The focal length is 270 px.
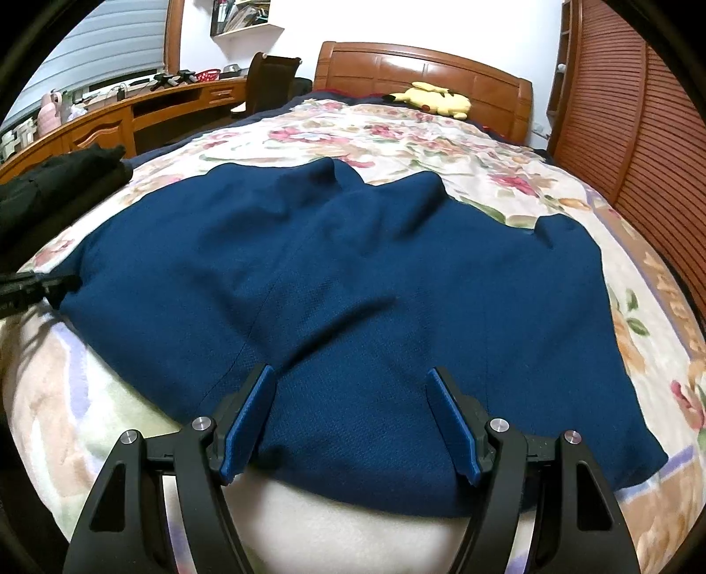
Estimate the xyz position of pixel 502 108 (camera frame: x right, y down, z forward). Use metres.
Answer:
(0.945, -1.183, 1.171)

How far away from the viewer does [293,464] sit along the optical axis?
10.6 cm

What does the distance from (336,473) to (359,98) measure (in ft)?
5.684

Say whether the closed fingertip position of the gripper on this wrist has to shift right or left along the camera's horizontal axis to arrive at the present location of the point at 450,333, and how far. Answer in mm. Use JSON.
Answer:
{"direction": "right", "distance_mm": 62}

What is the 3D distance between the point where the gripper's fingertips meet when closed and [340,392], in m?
0.012

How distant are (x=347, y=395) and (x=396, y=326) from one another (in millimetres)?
54

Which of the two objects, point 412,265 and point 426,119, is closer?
point 412,265

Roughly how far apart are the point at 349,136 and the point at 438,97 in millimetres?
991

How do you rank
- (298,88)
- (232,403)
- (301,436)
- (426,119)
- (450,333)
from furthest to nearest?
(298,88)
(426,119)
(450,333)
(301,436)
(232,403)

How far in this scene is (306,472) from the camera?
0.343 feet

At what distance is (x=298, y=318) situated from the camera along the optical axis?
0.530 ft

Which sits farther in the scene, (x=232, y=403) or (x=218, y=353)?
(x=218, y=353)

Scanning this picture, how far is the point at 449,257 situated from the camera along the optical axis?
0.212 m

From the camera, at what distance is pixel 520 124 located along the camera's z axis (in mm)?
1190

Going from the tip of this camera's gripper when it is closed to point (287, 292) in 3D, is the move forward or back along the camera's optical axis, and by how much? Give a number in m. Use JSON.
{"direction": "forward", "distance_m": 0.044}

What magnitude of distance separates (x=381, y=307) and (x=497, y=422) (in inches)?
4.39

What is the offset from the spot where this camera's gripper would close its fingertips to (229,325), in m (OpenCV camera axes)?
(-0.074, -0.021, 0.025)

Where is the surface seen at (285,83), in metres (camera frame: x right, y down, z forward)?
(-0.359, -1.206, 1.130)

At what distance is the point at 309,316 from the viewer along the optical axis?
16.2 centimetres

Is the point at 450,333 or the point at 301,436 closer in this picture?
the point at 301,436

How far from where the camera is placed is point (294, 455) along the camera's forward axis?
4.22 inches

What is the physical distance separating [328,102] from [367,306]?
1.528 metres

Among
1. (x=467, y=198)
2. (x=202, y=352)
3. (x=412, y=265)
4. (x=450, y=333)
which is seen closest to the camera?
(x=202, y=352)

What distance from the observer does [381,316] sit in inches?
6.64

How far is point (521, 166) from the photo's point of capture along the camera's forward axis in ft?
2.167

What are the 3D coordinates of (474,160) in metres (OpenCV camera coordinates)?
(0.319, -0.358, 0.581)

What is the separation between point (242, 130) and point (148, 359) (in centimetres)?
85.5
